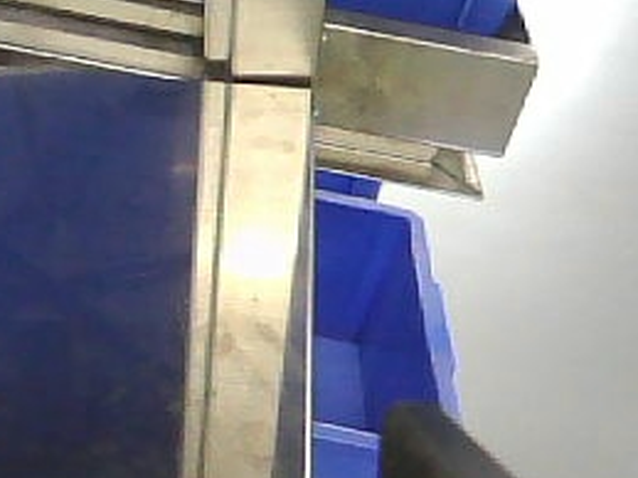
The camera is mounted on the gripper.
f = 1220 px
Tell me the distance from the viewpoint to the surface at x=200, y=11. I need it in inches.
The depth is 27.6 inches.
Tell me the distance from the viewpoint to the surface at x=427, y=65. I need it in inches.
The depth is 28.8 inches.
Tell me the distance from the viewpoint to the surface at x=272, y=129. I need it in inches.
The depth is 24.9 inches.
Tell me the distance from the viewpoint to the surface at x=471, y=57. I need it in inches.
The depth is 28.7 inches.
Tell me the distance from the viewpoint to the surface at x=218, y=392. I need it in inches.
The depth is 18.5 inches.
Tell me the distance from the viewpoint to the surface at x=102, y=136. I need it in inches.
The depth is 24.1 inches.
